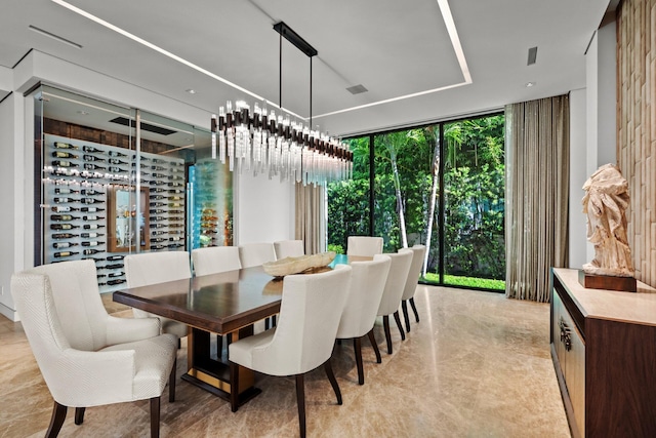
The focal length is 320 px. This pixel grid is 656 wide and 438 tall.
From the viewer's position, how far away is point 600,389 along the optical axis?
4.49 ft

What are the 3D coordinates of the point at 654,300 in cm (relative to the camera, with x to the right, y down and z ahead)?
(169, 42, 168)

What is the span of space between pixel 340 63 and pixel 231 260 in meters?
2.39

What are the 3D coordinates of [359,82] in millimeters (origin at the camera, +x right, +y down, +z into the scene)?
(384, -1676, 3982)

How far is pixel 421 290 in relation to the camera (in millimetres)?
5297

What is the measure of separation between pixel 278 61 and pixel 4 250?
3.94 metres

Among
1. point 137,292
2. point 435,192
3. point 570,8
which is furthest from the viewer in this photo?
point 435,192

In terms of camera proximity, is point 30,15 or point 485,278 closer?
point 30,15

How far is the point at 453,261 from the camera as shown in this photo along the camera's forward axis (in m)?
5.49

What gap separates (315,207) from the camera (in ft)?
22.0

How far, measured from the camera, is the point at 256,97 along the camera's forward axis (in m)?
4.48

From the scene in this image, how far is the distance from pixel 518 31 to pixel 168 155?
4563 mm

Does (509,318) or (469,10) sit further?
(509,318)

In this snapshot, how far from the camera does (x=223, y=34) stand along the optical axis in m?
2.95

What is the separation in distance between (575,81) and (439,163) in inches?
83.1

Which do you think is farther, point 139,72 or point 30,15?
point 139,72

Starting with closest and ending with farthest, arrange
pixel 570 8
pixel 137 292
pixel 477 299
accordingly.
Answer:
pixel 137 292, pixel 570 8, pixel 477 299

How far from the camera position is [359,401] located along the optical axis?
213 cm

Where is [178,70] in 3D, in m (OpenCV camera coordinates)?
(-1.69, -1.68, 3.67)

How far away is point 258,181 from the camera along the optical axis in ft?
20.2

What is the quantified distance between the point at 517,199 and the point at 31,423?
5500mm

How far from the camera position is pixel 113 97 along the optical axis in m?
3.97

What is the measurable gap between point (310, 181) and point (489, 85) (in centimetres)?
256
